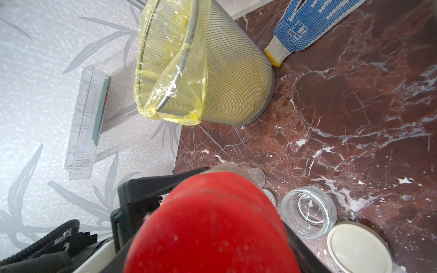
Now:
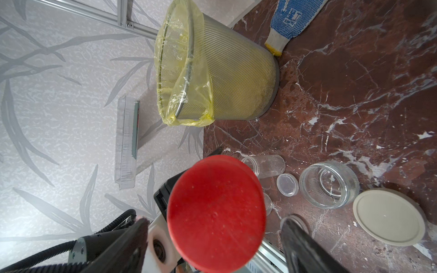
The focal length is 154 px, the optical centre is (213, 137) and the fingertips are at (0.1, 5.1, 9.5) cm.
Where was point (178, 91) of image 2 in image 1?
[166, 81]
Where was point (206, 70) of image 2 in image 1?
[204, 64]
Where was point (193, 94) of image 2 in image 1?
[184, 89]
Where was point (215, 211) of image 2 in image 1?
out of view
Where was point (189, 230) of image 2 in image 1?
out of view
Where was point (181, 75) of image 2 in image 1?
[173, 62]
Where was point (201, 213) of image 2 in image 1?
out of view
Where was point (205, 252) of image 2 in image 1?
out of view
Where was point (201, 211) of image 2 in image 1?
out of view
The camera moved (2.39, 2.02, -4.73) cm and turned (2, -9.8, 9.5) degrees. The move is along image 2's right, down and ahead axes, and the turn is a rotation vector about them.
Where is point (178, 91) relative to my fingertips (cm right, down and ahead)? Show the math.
In image 1: (166, 81)
Lens distortion: small
Corrected for the turn = (166, 81) rotated by (-2, 9.8, -9.5) degrees = (186, 95)
Parallax in x = 186 - 178 = 8 px, too small to triangulate
Estimated depth ≈ 28.1 cm
Right of the camera ≈ -6.3 cm
Down from the camera ≈ -7.9 cm
Offset = (right, down, depth) - fingertips = (-6.3, -7.9, 28.1) - (0.1, 5.1, 9.5) = (-6.4, -13.0, 18.6) cm
Between the fingers? no
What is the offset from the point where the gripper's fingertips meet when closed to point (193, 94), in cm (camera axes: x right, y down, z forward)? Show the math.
In image 1: (184, 89)
Lens distortion: small, but non-square pixels can throw off triangulation
Estimated depth ≈ 28.9 cm
Right of the camera ≈ -3.8 cm
Down from the camera ≈ -7.5 cm
Offset = (right, down, depth) - fingertips = (-3.8, -7.5, 28.9) - (0.1, 5.1, 9.5) = (-3.9, -12.6, 19.4) cm
Between the fingers? no
